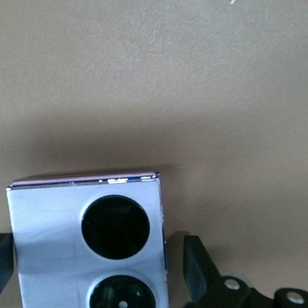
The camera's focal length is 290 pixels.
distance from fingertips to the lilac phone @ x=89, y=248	29 millimeters.
